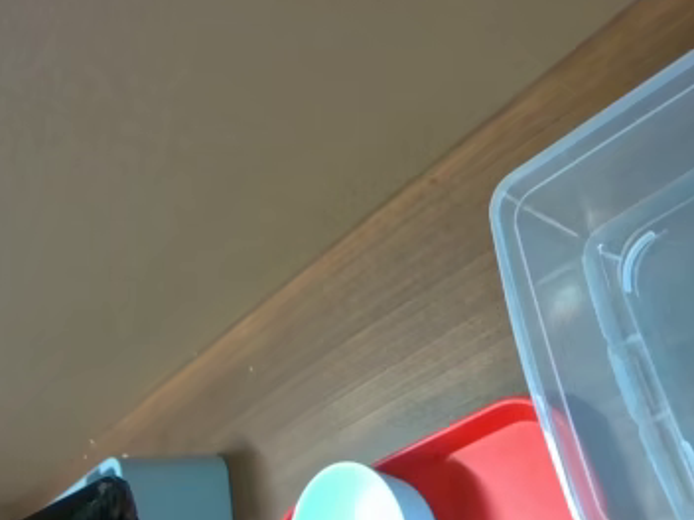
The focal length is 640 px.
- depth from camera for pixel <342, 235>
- In this image, the depth of pixel <342, 235> is roughly 0.58 m.
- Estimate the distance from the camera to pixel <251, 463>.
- The distance between the camera and pixel <251, 463> comes out to 0.61 m.
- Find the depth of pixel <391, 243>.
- The distance between the camera and pixel <391, 243> comes out to 0.53 m.
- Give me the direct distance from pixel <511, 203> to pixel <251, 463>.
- The distance separating pixel <511, 203> and pixel <251, 463> is roughly 0.40 m.
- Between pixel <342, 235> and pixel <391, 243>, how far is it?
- Measured point to point, pixel <391, 243> and pixel <342, 235> are 0.06 m apart.
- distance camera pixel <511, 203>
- Pixel <511, 203> sits 0.32 m from the camera.
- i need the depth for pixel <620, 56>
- Pixel <620, 56> sits 0.40 m from the camera.
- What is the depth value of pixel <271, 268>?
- The picture puts pixel <271, 268> at a depth of 0.61 m.
